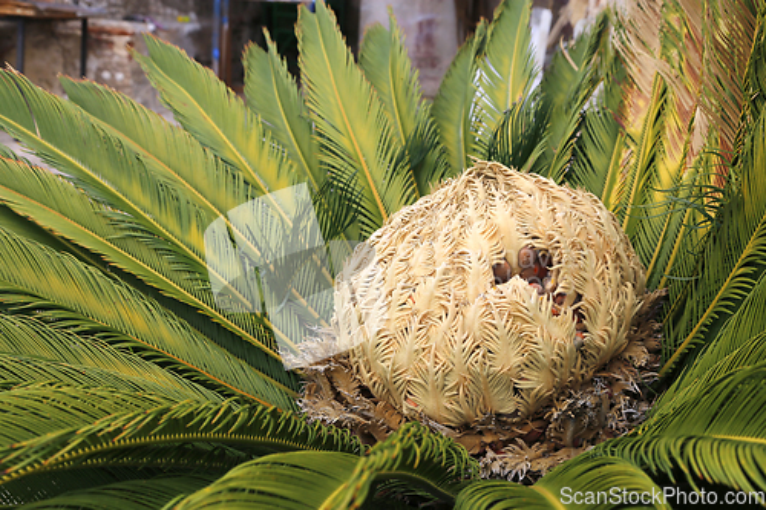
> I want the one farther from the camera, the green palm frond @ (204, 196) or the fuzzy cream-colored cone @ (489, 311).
Of the green palm frond @ (204, 196) and the fuzzy cream-colored cone @ (489, 311), the more remote from the camera is the green palm frond.
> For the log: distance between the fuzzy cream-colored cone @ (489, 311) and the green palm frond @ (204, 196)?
Taking depth into account, the fuzzy cream-colored cone @ (489, 311) and the green palm frond @ (204, 196) are 52.0 centimetres apart.
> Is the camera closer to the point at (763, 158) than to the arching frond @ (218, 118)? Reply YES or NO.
YES
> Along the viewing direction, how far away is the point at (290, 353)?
From the lens, the point at (290, 353) is about 102.1 centimetres away.
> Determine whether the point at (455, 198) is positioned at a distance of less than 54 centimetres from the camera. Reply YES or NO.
NO
